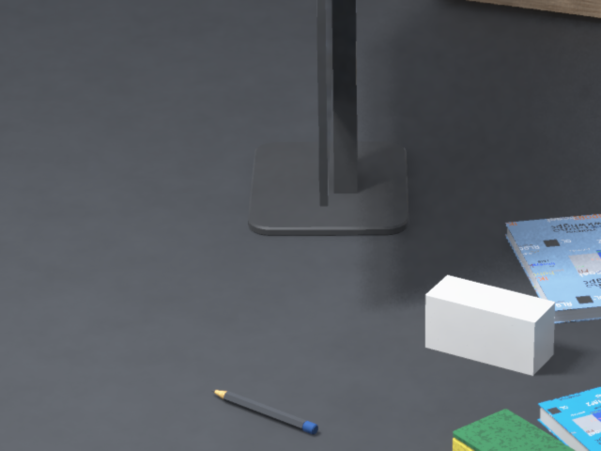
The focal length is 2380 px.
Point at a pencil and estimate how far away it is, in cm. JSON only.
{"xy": [268, 412], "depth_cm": 215.5}
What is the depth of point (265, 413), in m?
2.157
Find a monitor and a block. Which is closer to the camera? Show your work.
Monitor: pixel (353, 173), depth ≈ 254.5 cm
Block: pixel (489, 325), depth ≈ 222.3 cm
Compare the depths: 222.3 < 254.5
Closer to the camera: block
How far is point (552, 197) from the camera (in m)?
2.562
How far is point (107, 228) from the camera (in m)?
2.512
